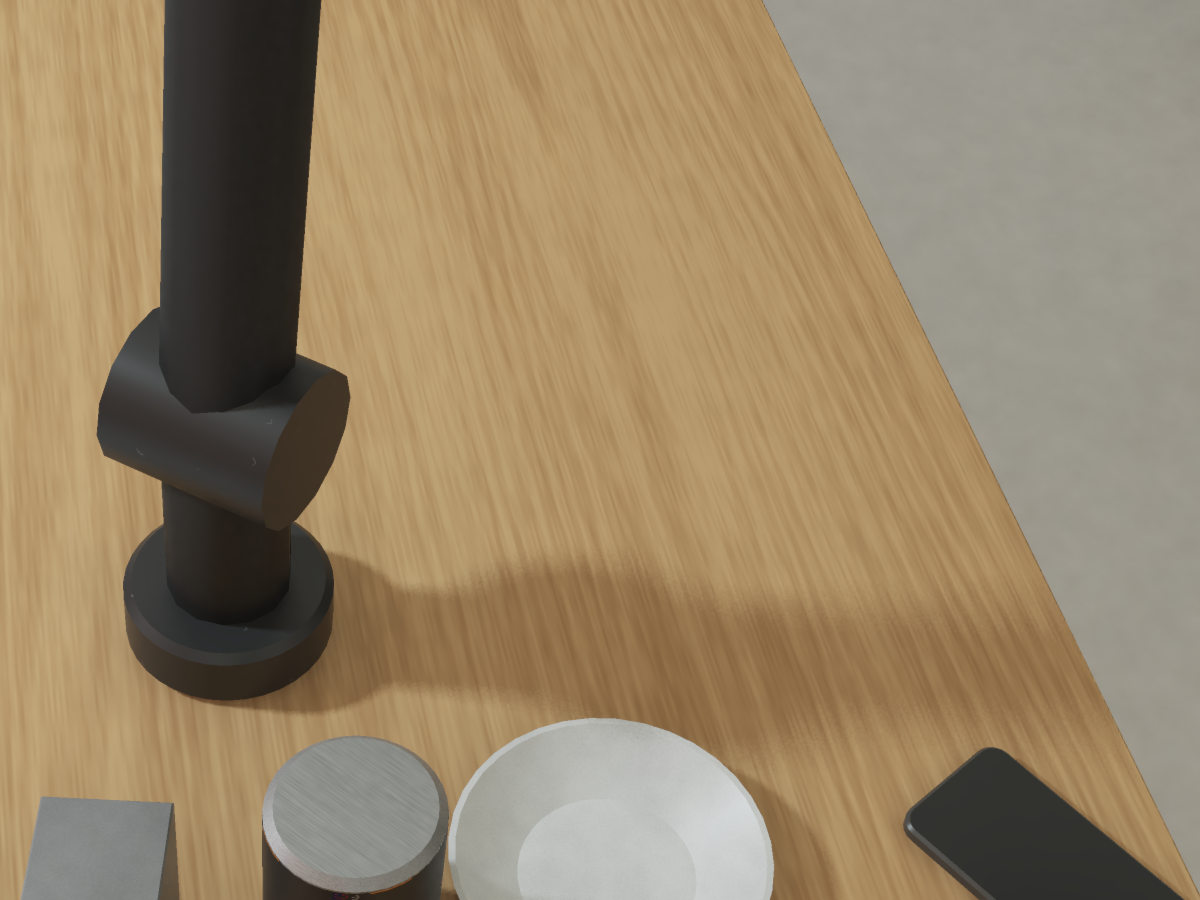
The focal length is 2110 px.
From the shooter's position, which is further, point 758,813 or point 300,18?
point 758,813

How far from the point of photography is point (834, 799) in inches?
39.33

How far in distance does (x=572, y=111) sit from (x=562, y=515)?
0.345 metres

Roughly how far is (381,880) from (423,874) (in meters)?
0.020

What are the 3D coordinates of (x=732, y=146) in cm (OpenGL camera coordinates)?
(8.4, 19.2, -133.5)

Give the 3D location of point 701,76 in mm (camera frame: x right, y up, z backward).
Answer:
(67, 245, -1383)

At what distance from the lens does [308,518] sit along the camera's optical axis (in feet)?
3.550

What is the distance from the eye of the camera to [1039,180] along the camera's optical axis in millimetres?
2877

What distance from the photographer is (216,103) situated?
2.578 ft

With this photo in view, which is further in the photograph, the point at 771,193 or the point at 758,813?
the point at 771,193

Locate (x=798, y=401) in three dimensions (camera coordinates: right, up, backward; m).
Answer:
(0.111, 0.027, -1.182)

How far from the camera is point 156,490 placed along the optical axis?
108.4 centimetres

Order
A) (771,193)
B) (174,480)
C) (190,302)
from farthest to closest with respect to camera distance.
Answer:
(771,193) → (174,480) → (190,302)

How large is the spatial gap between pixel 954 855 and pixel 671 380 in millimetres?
331

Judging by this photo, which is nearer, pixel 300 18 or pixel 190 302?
pixel 300 18

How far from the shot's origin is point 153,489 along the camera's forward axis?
3.556 feet

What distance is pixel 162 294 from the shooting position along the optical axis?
0.868 m

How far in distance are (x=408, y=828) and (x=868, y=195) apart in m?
2.086

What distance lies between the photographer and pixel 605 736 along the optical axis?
985mm

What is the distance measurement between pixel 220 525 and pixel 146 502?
15.7 cm

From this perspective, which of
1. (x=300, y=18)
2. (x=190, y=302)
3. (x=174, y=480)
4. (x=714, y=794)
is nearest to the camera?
(x=300, y=18)

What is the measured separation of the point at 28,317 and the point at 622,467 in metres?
0.338

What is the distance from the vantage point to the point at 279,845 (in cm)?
82.2
